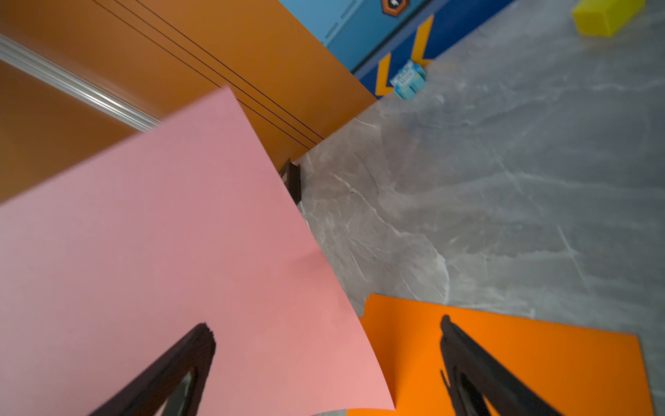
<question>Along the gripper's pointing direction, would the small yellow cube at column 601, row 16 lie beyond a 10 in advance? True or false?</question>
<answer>false</answer>
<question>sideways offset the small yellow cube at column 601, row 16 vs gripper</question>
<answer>24.0 cm right</answer>
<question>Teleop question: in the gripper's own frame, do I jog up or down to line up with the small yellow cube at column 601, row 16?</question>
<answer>up</answer>
